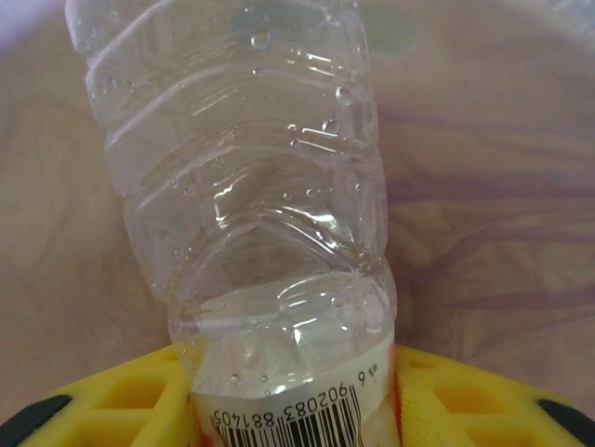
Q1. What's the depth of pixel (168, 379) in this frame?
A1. 6.9 centimeters

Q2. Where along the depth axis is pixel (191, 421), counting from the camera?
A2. 6.1 centimeters

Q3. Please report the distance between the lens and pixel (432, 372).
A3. 7.1 centimeters

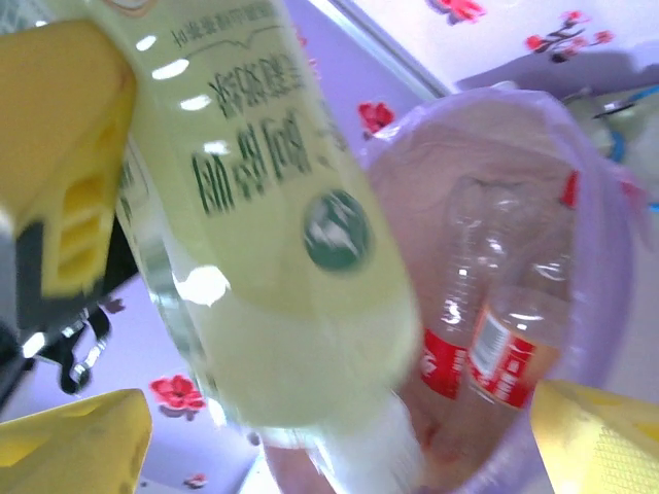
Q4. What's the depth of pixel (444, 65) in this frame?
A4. 74.1 centimeters

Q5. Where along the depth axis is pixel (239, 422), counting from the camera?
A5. 8.8 centimeters

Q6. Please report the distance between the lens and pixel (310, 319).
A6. 8.3 centimeters

